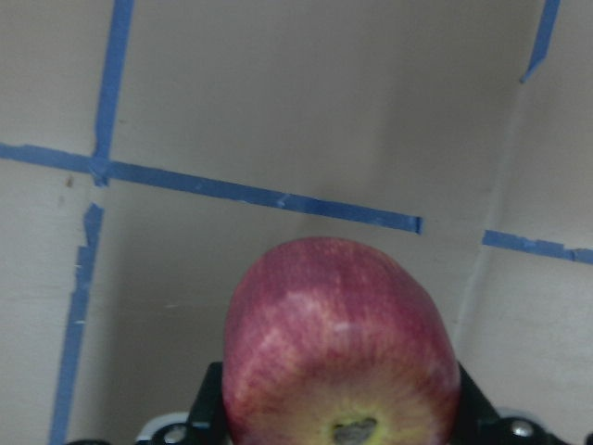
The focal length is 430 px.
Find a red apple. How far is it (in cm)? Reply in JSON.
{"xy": [340, 357], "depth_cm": 12.2}
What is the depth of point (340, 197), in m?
0.262
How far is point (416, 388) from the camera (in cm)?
12.4
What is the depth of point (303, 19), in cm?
24.4
